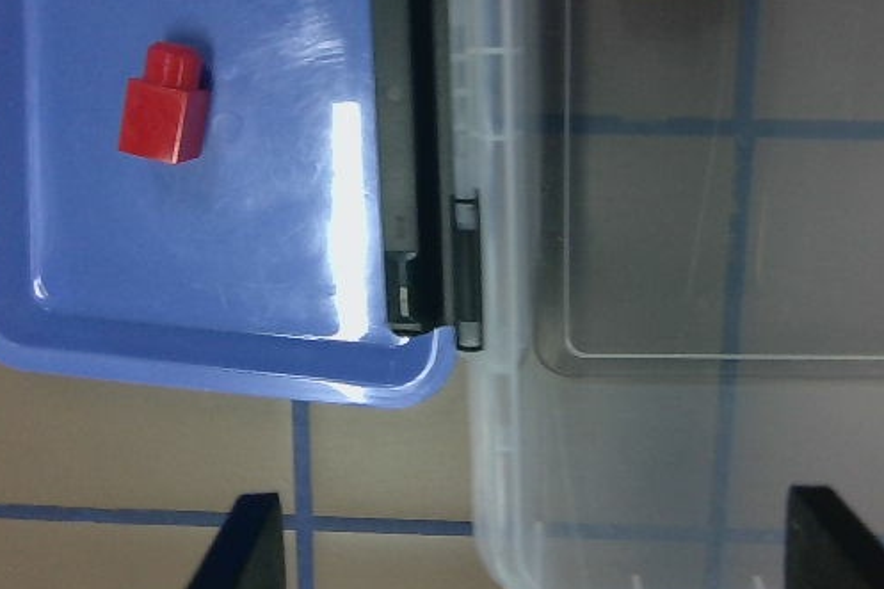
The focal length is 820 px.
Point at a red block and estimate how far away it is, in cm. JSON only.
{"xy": [166, 102], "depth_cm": 41.1}
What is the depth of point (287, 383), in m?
0.444
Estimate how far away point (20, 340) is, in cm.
44.7
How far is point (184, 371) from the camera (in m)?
0.447
